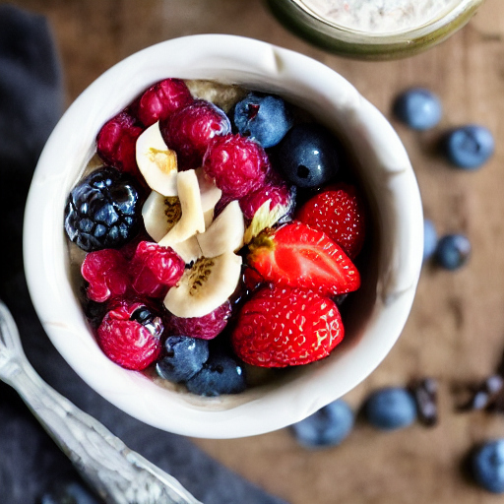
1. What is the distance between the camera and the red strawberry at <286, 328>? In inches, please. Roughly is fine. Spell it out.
Eleven inches
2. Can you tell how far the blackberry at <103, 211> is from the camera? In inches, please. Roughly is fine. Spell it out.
Eleven inches
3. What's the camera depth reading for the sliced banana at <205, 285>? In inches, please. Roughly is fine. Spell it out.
Eleven inches
